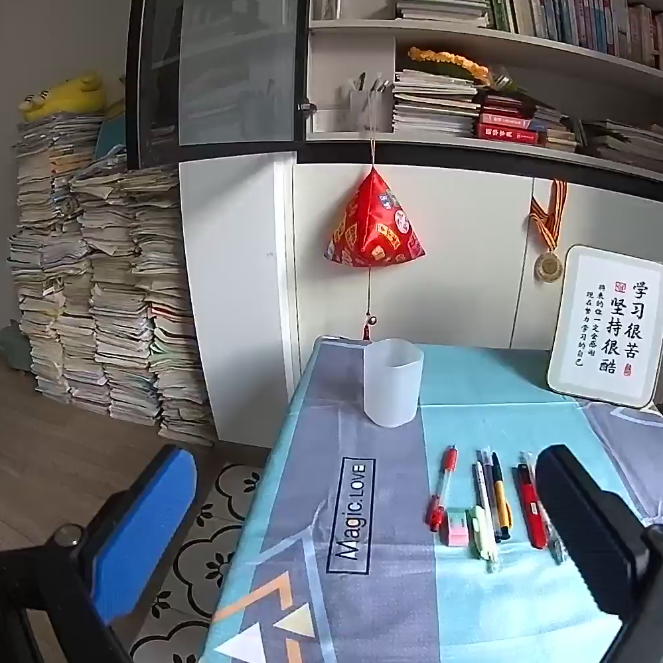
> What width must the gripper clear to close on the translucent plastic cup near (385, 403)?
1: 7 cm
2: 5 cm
1
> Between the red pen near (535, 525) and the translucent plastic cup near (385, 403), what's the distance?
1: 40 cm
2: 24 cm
2
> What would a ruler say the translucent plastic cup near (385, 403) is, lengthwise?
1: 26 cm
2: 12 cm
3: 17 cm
2
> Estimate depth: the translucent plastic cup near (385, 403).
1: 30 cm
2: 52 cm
2
